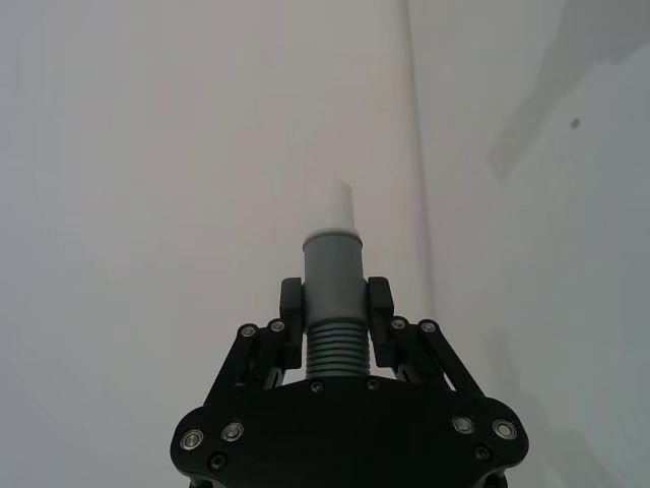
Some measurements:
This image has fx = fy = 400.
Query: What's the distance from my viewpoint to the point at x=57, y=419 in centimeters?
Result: 34.7 centimetres
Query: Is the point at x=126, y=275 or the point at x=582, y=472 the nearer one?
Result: The point at x=582, y=472
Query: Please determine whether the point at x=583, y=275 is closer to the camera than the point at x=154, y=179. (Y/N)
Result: Y
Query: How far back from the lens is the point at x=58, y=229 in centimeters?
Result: 36.6 centimetres
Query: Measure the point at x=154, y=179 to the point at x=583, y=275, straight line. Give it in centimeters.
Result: 36.4 centimetres
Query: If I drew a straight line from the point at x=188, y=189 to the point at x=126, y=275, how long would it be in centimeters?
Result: 10.0 centimetres
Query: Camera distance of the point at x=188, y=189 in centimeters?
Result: 39.6 centimetres
